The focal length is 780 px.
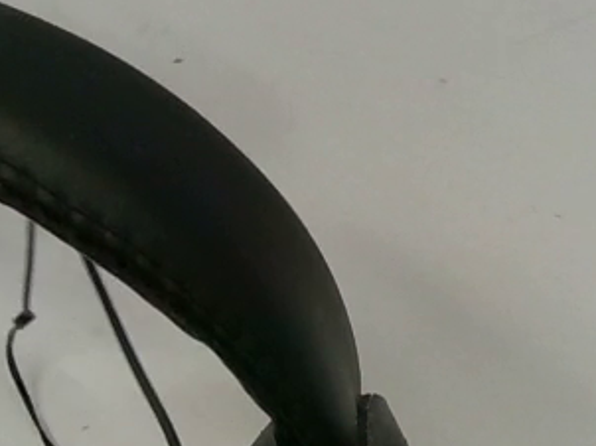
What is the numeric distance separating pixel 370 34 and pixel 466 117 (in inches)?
4.76

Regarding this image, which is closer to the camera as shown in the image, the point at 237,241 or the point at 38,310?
the point at 237,241

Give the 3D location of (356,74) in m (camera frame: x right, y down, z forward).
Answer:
(0.049, -0.121, 0.656)

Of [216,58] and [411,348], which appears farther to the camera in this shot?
[216,58]

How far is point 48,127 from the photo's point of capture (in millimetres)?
88

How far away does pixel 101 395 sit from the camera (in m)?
0.546

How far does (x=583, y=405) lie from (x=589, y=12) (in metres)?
0.340

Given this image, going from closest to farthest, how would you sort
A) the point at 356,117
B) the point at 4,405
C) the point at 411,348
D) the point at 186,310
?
1. the point at 186,310
2. the point at 411,348
3. the point at 4,405
4. the point at 356,117

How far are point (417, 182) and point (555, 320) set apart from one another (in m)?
0.150

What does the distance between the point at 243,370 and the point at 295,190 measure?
513 mm

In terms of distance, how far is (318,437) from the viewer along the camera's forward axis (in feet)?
0.339

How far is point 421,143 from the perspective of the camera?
1.992 feet

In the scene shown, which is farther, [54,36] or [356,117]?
[356,117]

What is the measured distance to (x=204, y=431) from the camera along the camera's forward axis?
517mm

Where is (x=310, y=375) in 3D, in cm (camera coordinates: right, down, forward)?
(0.2, 2.0, 10.1)

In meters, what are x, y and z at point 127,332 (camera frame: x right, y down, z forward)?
(-0.123, 0.080, 0.569)

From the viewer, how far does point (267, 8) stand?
0.713m

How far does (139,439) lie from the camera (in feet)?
1.718

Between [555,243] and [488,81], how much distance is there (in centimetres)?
15.6

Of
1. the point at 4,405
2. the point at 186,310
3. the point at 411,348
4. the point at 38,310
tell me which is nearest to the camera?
the point at 186,310

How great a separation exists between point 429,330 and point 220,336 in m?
0.447

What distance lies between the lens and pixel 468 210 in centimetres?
56.8

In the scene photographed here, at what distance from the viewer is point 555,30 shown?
0.641 m
